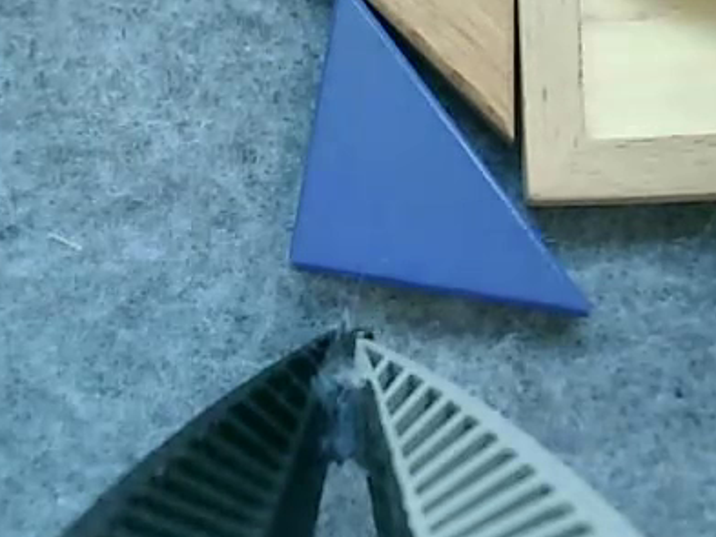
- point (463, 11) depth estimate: 12.3 cm
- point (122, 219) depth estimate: 13.8 cm
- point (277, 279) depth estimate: 13.4 cm
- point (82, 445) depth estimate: 13.7 cm
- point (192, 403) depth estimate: 13.5 cm
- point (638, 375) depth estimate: 12.6 cm
